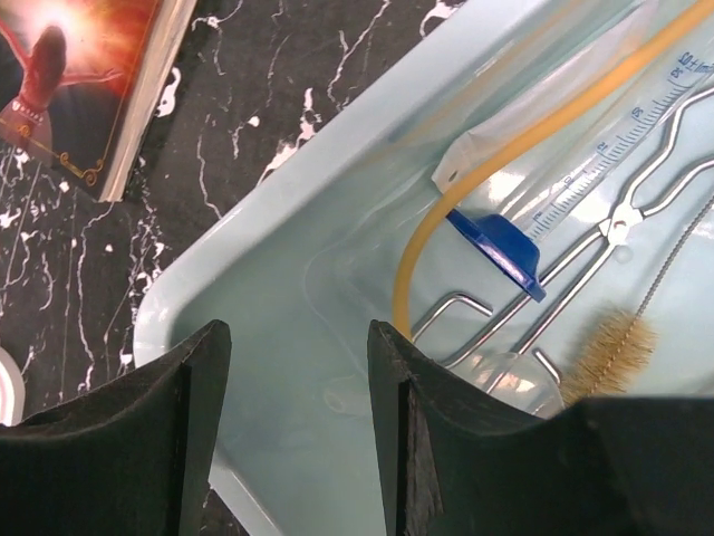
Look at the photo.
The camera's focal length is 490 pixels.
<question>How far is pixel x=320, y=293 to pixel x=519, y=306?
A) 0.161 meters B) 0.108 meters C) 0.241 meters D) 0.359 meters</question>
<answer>B) 0.108 meters</answer>
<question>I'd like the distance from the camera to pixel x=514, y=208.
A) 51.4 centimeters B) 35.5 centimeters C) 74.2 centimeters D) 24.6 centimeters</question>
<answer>D) 24.6 centimeters</answer>
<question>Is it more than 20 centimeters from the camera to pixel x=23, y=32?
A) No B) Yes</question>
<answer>B) Yes</answer>
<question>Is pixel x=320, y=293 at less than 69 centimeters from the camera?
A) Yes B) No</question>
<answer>A) Yes</answer>
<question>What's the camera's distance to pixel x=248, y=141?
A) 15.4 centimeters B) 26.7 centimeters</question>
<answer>B) 26.7 centimeters</answer>
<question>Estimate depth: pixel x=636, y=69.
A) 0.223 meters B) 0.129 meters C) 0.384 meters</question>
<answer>A) 0.223 meters</answer>
